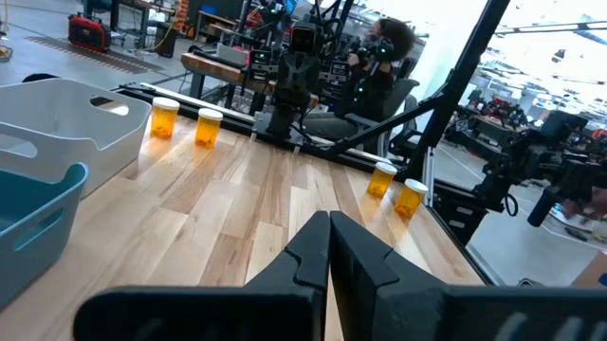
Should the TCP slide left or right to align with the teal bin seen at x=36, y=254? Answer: left
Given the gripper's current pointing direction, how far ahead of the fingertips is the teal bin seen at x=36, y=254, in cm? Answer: 10.2 cm
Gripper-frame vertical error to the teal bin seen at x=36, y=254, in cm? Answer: 8.4 cm down
